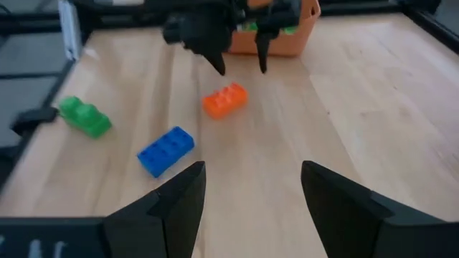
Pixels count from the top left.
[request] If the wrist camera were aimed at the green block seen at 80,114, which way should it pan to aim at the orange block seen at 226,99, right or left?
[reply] Right
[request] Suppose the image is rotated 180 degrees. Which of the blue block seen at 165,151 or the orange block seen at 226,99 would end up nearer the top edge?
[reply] The blue block
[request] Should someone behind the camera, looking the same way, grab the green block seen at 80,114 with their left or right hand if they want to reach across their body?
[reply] Right
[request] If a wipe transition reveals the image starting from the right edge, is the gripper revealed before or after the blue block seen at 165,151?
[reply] Before
